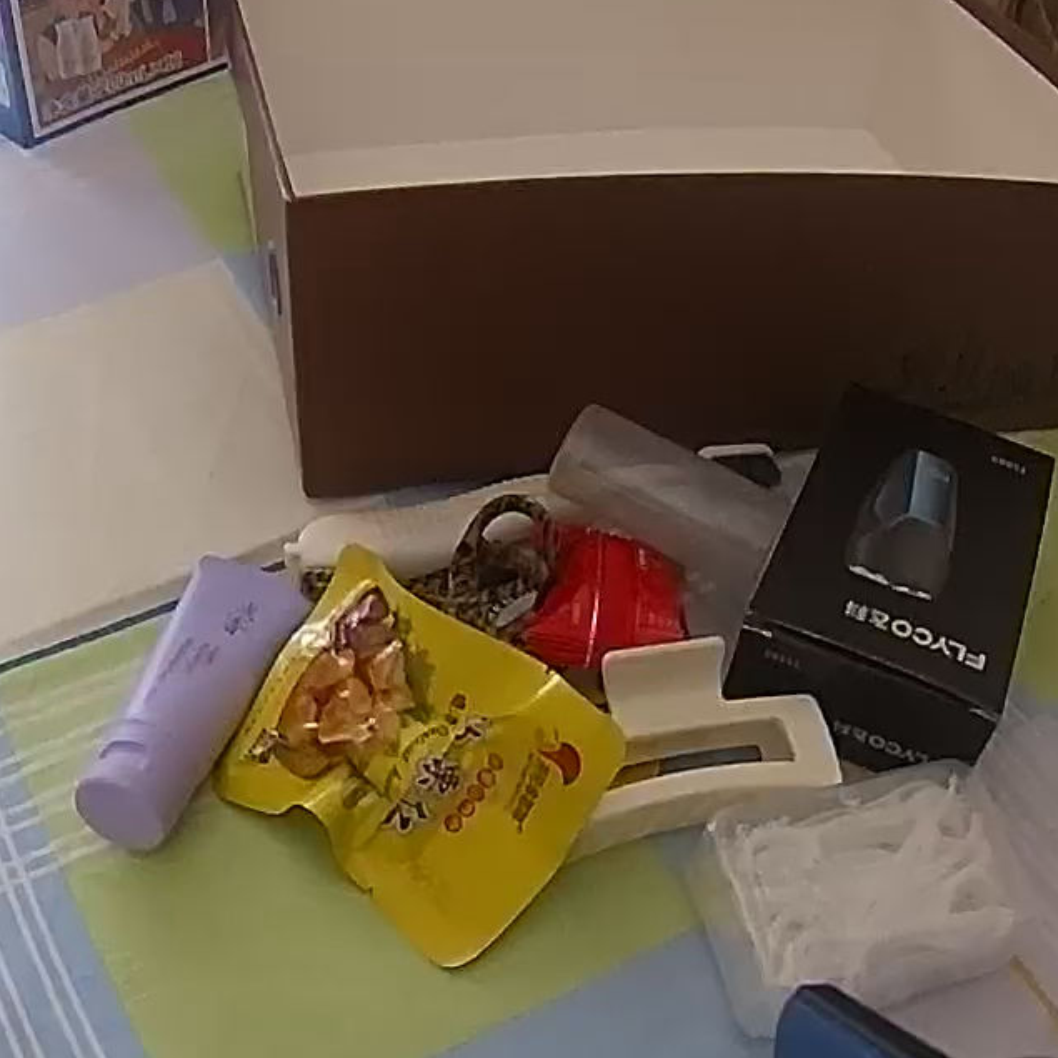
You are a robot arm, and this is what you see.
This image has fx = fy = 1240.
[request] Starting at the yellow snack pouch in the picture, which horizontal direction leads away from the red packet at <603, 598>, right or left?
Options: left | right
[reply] left
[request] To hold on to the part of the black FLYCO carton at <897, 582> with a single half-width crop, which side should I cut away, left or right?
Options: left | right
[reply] left
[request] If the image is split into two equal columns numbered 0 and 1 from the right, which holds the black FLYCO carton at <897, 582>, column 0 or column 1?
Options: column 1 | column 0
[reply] column 0
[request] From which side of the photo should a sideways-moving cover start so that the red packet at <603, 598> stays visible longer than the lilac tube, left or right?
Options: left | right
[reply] left
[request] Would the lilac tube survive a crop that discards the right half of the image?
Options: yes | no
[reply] yes
